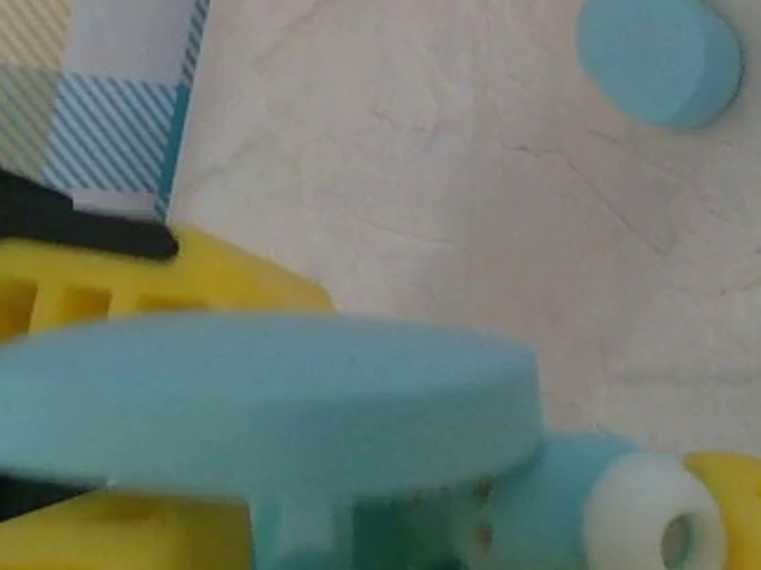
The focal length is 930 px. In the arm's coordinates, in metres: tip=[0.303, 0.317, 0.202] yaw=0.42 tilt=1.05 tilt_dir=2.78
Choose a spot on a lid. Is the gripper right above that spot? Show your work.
Lid: pixel (243, 399)
Where the gripper would land: (458, 502)
Offset right in the picture ≈ 0.011 m, after correcting for the viewing angle (in raw pixels, the point is left of the landing spot)
Offset up in the picture ≈ 0.012 m
Picture right, in the arm's axes = (cos(yaw), sin(yaw)) = (cos(0.42), sin(0.42)) = (0.913, 0.408)
Picture up, in the arm's axes = (-sin(yaw), cos(yaw)) = (-0.408, 0.913)
Move = offset right × picture right + offset up × picture up = 0.011 × (0.913, 0.408) + 0.012 × (-0.408, 0.913) = (0.005, 0.015) m
Target = tip + move = (0.303, 0.317) + (0.005, 0.015) = (0.308, 0.332) m
Length of the move = √(0.005² + 0.015²) = 0.016 m
Lined up (within 0.02 m)? 0.016 < 0.02, so yes
